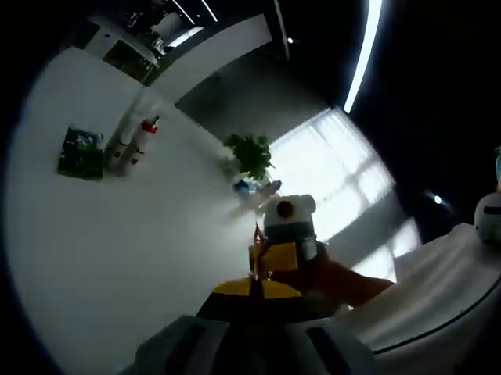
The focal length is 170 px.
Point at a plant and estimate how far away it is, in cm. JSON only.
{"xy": [251, 150], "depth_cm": 109.8}
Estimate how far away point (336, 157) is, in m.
2.302
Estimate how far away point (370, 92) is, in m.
1.631
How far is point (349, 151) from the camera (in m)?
2.256
